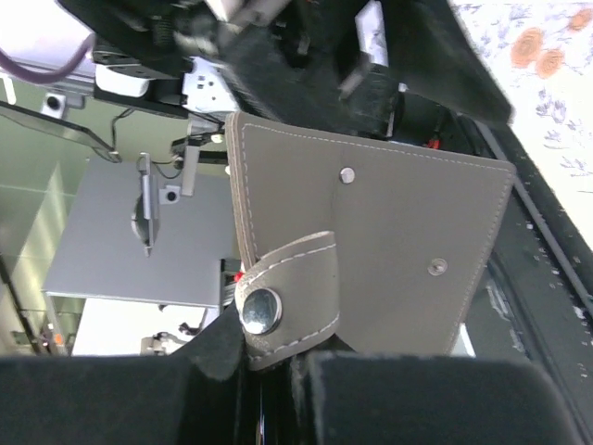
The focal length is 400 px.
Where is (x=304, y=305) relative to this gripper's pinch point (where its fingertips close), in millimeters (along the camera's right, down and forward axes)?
(12, -2, -62)

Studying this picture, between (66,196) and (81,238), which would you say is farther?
(66,196)

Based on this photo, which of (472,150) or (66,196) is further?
(66,196)

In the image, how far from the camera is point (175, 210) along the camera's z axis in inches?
101.93

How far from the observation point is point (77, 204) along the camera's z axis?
2419 millimetres

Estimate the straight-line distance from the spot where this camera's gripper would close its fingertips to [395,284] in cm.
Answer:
4.8

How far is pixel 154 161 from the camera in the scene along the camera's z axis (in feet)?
3.003

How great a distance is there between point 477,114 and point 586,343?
0.754ft

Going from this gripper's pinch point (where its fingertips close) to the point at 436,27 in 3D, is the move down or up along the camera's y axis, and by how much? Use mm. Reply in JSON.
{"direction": "up", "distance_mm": 111}

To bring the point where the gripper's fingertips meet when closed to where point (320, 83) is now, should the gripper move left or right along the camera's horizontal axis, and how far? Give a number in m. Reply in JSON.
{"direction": "right", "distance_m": 0.021}

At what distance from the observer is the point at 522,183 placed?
405mm

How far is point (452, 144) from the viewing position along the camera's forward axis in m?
0.496

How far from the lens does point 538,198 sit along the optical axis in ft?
1.260

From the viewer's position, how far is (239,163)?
119 mm

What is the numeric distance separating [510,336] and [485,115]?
260 millimetres

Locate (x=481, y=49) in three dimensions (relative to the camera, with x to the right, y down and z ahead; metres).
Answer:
(0.216, -0.203, 0.483)

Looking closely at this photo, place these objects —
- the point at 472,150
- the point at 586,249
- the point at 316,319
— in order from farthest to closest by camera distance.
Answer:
1. the point at 472,150
2. the point at 586,249
3. the point at 316,319

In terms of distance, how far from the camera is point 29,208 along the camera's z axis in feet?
10.494

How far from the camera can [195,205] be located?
104.59 inches

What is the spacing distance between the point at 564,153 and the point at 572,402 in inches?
8.18

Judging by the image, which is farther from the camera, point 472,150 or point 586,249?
point 472,150

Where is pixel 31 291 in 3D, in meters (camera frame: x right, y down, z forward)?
(-2.739, 0.712, 3.937)

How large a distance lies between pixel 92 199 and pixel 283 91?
8.675 feet

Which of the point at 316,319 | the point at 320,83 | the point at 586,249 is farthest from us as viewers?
the point at 586,249

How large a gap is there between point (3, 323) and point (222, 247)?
2.840 m

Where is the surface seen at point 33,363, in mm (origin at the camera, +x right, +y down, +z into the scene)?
(-22, 12, 32)

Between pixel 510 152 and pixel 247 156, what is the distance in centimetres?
38.4
